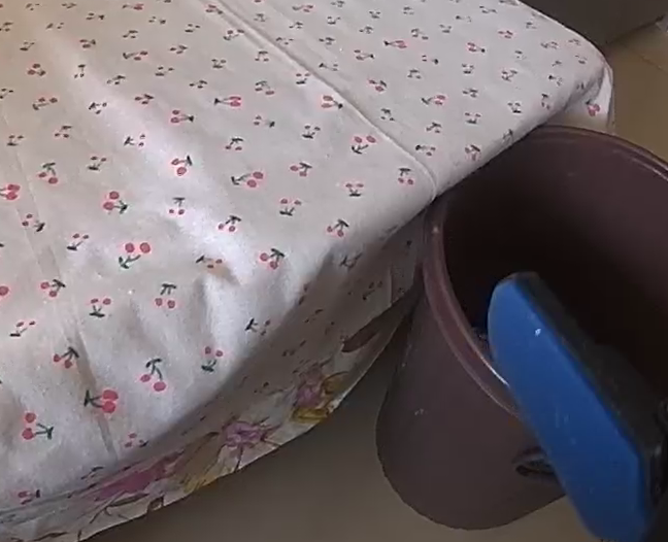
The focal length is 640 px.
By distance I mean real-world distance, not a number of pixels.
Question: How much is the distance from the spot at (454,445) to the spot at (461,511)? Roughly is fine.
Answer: 13 cm

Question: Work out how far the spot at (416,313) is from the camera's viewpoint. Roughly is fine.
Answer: 43 cm

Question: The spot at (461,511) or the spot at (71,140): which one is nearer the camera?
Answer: the spot at (71,140)

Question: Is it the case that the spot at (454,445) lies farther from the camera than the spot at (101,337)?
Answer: yep

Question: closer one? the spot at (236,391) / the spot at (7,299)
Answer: the spot at (7,299)

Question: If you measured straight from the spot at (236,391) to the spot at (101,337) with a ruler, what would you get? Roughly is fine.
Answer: 10 cm

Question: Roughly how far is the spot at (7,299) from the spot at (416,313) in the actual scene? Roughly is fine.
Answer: 26 cm

